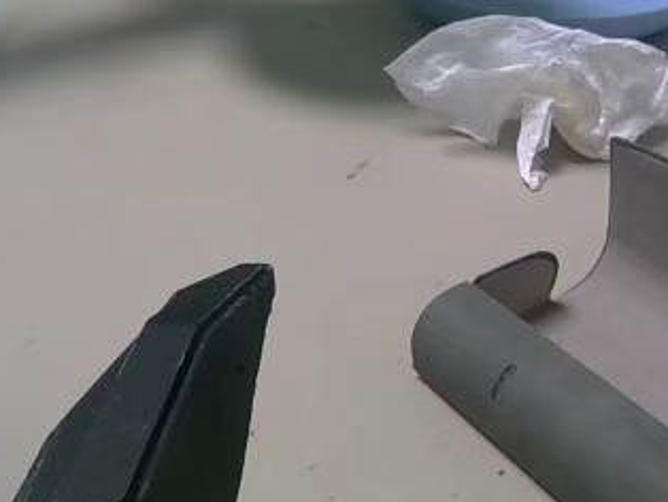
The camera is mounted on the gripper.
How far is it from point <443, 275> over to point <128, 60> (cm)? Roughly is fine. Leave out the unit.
23
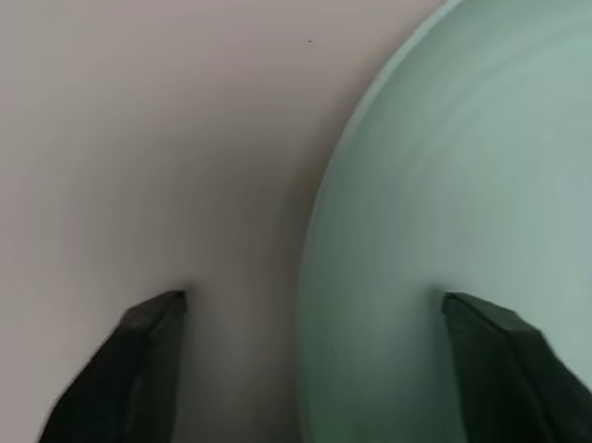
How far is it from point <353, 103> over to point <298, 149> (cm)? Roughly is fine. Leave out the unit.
2
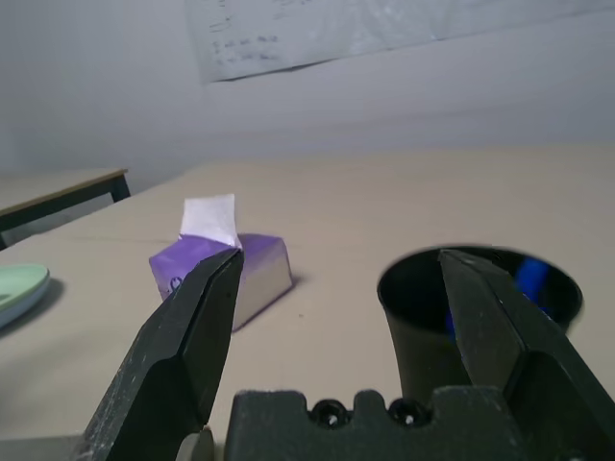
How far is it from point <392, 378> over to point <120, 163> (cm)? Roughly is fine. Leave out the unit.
200
